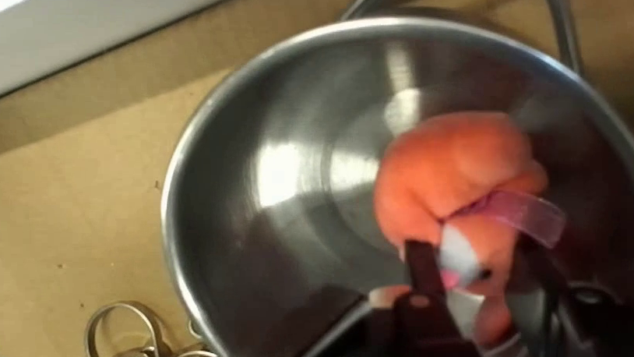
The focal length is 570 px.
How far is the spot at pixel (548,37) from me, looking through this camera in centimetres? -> 15.7 cm
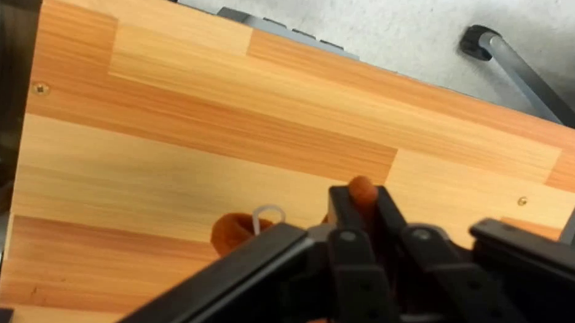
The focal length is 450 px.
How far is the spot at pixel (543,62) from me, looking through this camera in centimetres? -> 103.1 cm
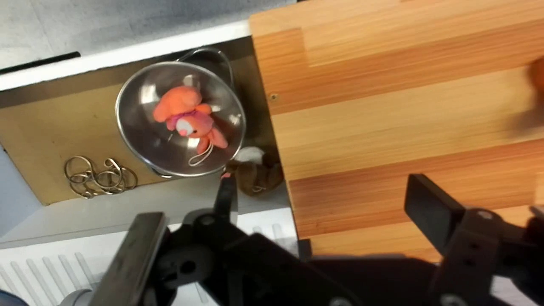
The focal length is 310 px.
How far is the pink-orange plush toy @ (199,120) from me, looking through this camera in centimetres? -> 31.5 cm
